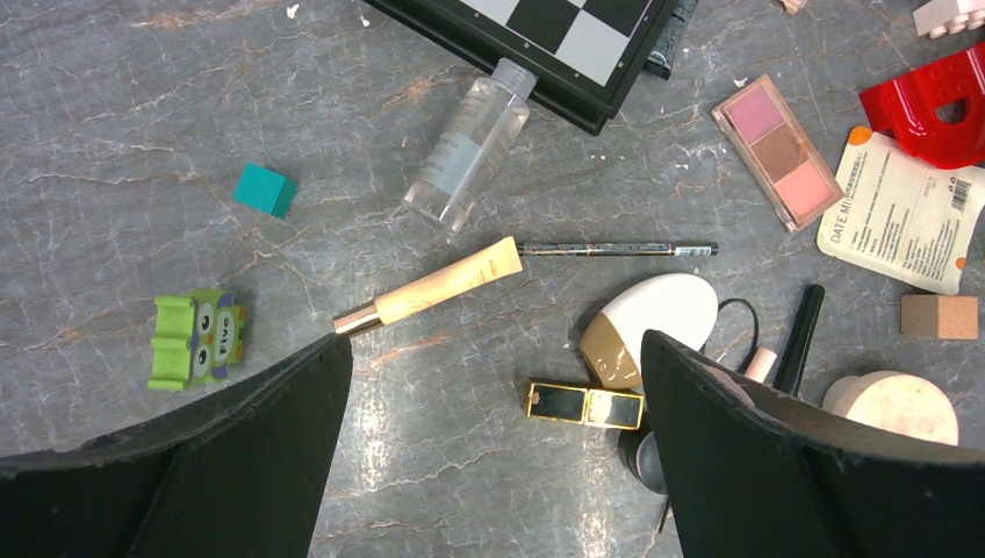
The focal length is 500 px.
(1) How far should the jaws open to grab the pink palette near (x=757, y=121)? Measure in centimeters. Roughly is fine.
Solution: Best guess: 5 centimeters.
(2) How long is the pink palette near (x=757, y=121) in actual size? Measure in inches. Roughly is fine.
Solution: I make the pink palette near (x=757, y=121) about 4 inches.
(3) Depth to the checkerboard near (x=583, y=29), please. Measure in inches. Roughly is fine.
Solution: The camera is 12 inches from the checkerboard near (x=583, y=29).
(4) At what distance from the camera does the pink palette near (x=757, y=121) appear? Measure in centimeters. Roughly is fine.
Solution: Approximately 35 centimeters.
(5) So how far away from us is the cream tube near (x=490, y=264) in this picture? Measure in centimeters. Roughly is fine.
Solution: Looks like 33 centimeters.
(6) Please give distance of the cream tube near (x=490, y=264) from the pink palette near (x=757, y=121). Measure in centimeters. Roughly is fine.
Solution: They're about 22 centimeters apart.
